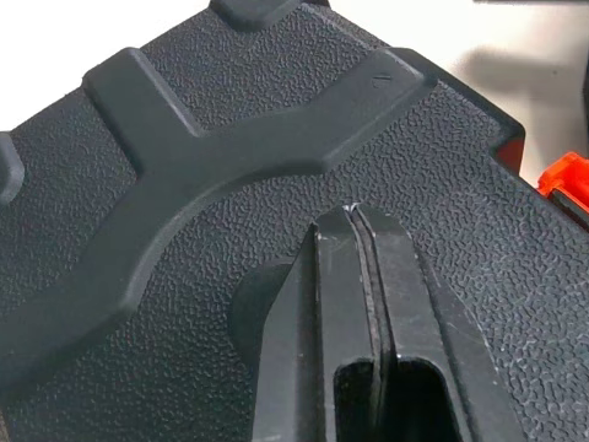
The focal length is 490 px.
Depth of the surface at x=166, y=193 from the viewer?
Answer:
Its depth is about 13 centimetres.
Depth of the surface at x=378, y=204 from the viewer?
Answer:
Its depth is about 11 centimetres.
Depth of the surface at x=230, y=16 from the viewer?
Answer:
Its depth is about 15 centimetres.
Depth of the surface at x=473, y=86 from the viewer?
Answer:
Its depth is about 18 centimetres.
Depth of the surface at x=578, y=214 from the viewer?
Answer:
Its depth is about 11 centimetres.
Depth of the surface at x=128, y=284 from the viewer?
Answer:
Its depth is about 11 centimetres.
